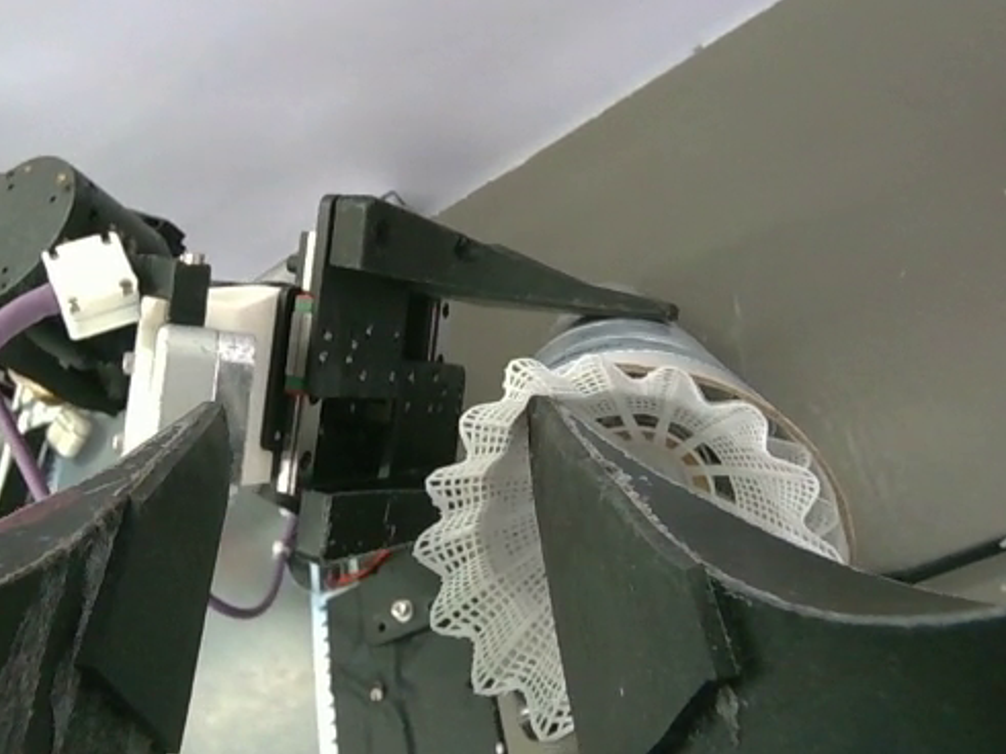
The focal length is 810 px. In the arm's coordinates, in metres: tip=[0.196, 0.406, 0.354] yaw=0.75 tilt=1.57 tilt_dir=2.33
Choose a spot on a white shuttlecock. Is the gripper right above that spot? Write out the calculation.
White shuttlecock: pixel (498, 584)
Going straight down, the gripper lands at: (453, 474)
Gap right in the picture ≈ 0.003 m
Gap up in the picture ≈ -0.020 m
Picture right, in the arm's axes = (cos(yaw), sin(yaw)) = (cos(0.75), sin(0.75)) = (0.732, 0.682)
Picture up, in the arm's axes = (-sin(yaw), cos(yaw)) = (-0.682, 0.732)
Move = gap right × picture right + gap up × picture up = 0.003 × (0.732, 0.682) + (-0.020) × (-0.682, 0.732) = (0.016, -0.013) m
Target = tip + move = (0.196, 0.406) + (0.016, -0.013) = (0.212, 0.393) m
Distance to move = √(0.016² + (-0.013)²) = 0.021 m
Lined up (within 0.02 m)? 0.021 ≥ 0.02, so no
